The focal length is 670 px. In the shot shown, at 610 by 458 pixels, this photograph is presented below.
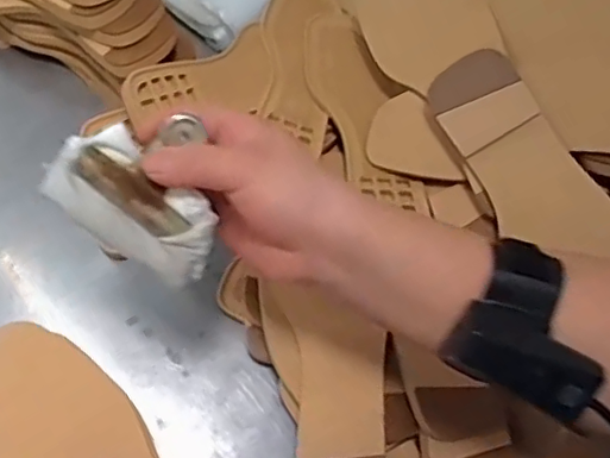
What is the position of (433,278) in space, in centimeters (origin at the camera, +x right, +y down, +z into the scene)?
(6.4, 2.7, 36.2)

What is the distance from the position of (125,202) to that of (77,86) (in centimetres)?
30.3

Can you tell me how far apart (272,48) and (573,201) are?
278 mm

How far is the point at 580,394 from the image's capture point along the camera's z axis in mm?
334

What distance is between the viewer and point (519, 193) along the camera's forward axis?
513 mm

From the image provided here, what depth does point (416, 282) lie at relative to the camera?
1.181 feet

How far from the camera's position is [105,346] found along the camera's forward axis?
528mm

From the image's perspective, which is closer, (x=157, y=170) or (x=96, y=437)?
(x=157, y=170)

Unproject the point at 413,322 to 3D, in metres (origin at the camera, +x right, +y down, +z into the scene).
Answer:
(0.054, 0.050, 0.364)

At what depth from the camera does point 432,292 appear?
36.2cm

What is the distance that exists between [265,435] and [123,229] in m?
0.242

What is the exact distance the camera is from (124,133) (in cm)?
35.9

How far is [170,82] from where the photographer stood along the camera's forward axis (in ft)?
1.785

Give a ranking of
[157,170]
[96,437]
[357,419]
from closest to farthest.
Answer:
[157,170]
[96,437]
[357,419]

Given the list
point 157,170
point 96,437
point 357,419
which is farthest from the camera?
point 357,419

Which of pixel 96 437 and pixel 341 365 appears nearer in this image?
pixel 96 437

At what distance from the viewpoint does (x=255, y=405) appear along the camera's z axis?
1.737ft

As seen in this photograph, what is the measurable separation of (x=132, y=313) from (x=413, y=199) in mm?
245

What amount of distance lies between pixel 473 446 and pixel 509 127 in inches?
8.89

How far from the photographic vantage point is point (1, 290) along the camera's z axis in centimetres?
52.6

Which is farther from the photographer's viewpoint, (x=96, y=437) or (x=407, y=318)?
(x=96, y=437)

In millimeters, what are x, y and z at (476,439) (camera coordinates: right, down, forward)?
(117, 150, 490)

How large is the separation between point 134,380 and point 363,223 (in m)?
0.268
